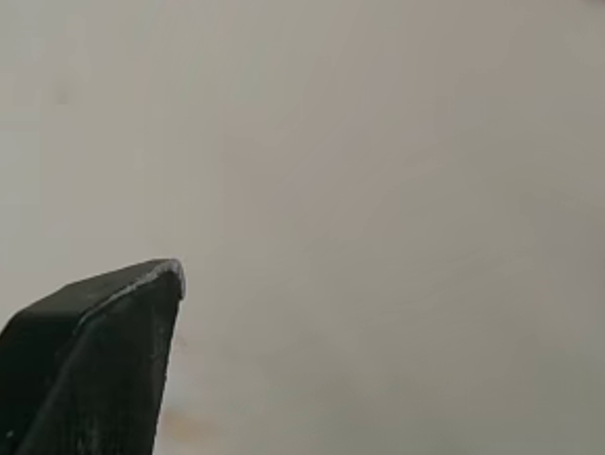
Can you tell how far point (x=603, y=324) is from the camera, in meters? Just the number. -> 0.165
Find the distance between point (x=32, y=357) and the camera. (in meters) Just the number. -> 0.072
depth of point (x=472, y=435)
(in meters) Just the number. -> 0.161
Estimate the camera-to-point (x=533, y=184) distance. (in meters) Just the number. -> 0.177
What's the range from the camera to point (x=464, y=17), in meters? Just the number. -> 0.190
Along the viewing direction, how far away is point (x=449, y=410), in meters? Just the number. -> 0.163
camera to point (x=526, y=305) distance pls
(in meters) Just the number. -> 0.168
